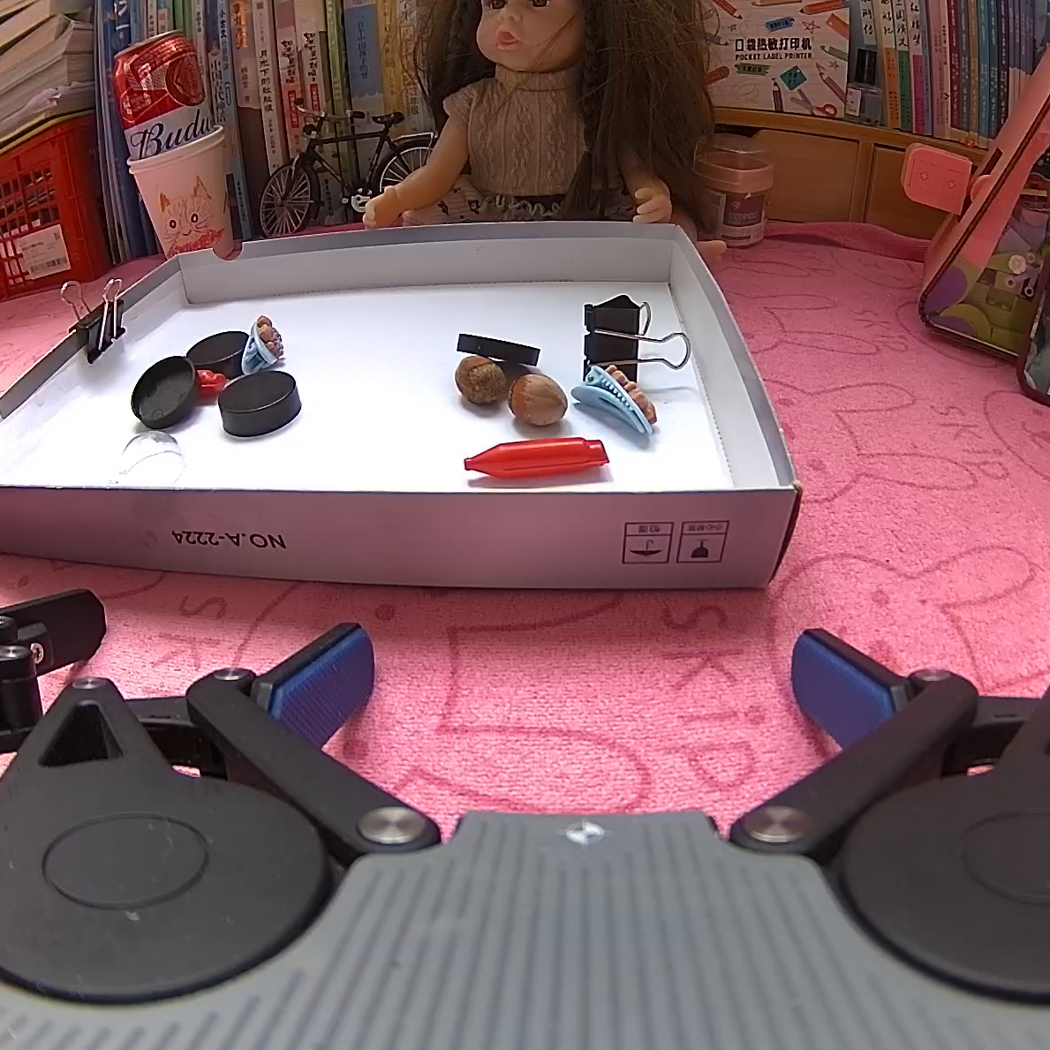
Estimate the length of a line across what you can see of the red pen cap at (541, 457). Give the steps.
Physical span ≈ 4.6 cm
Endpoints: (464, 462), (606, 453)
Span in pixels = √((606 - 464)² + (462 - 453)²) = 142 px
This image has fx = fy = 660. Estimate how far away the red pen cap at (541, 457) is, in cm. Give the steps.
Distance from the camera = focal length · physical span / span in pixels = 660 · 4.6 / 142 = 21.4 cm
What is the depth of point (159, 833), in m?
0.05
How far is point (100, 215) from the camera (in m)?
0.42
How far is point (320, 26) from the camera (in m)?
0.39
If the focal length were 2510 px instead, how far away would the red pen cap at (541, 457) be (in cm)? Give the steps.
Distance from the camera = focal length · physical span / span in pixels = 2510 · 4.6 / 142 = 81.3 cm
